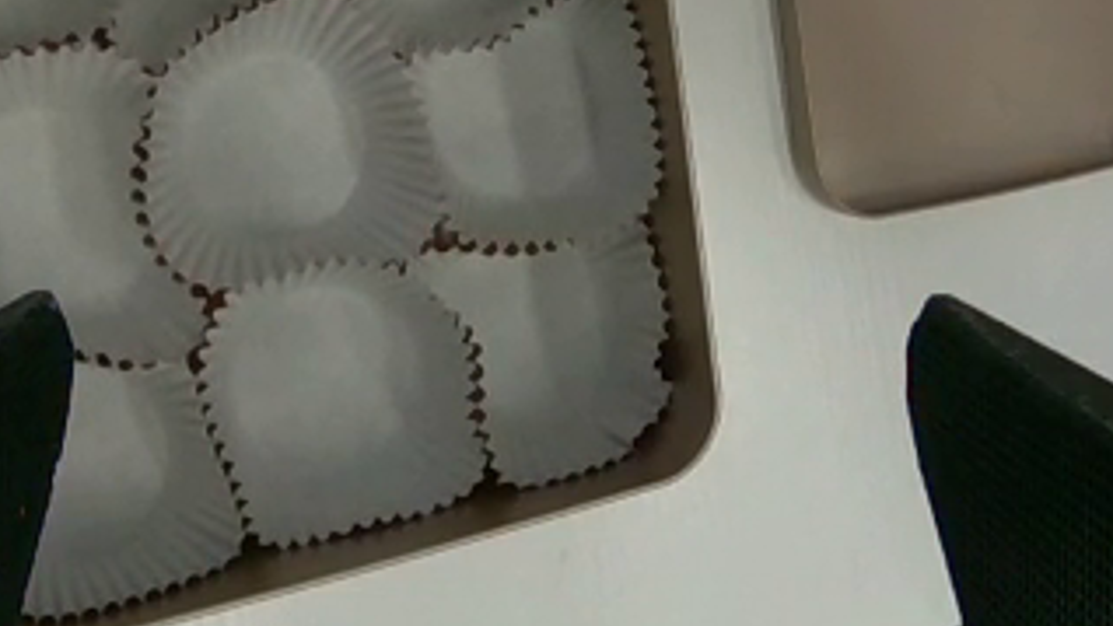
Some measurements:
Input: In standard image coordinates, is the x value of the paper cup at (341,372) less than half the image width?
Output: Yes
Input: If the camera swivels sideways, in which direction, right or left, is the paper cup lost before it is ever centred?
Output: Right
